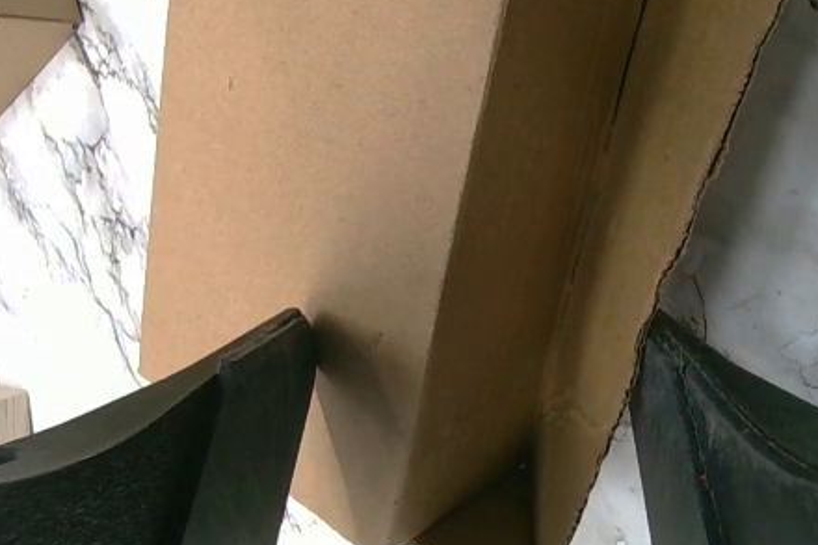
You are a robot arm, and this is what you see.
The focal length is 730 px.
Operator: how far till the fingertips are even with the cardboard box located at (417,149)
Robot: 1.4 centimetres
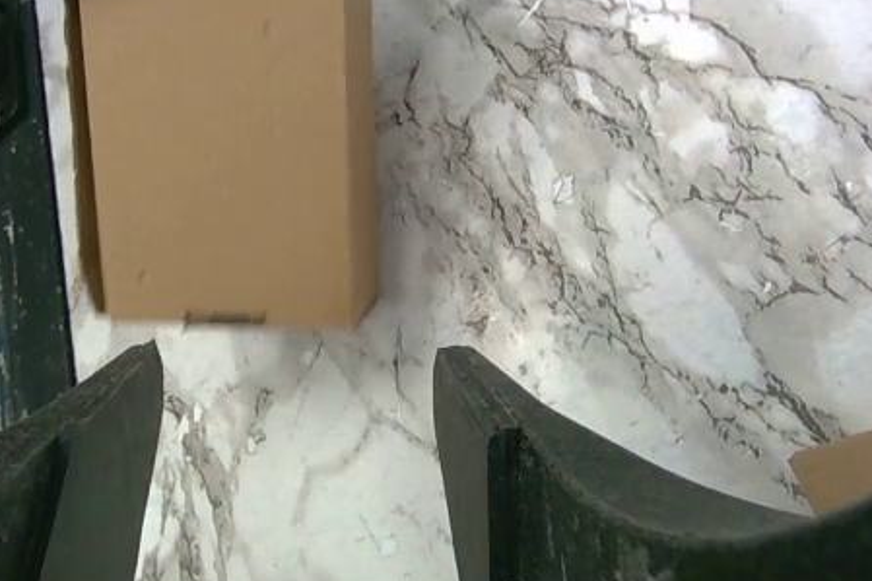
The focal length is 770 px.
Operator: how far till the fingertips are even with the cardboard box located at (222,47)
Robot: 13.0 centimetres
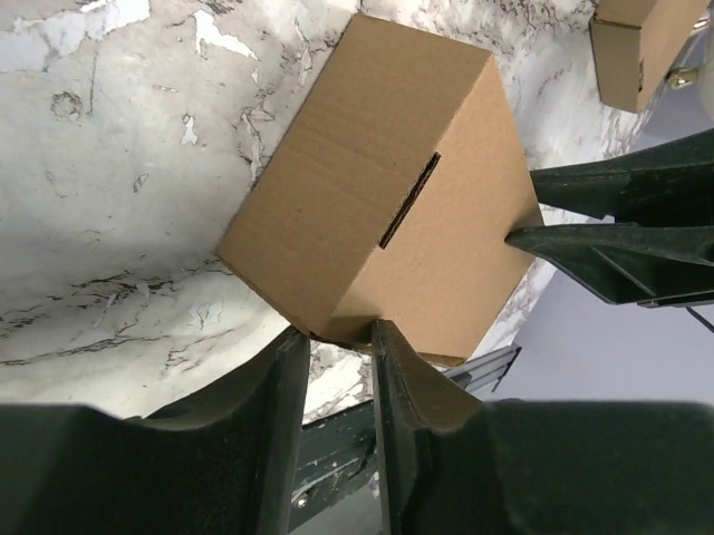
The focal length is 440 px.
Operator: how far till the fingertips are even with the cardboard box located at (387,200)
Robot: 1.1 centimetres
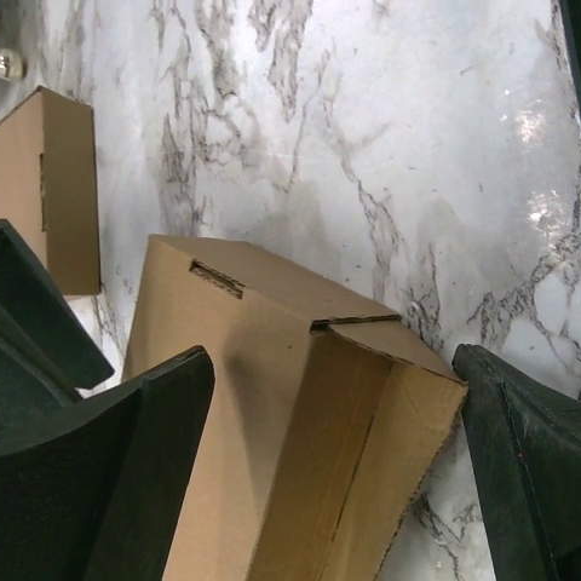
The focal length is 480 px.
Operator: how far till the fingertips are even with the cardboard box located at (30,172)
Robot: 17.6 centimetres
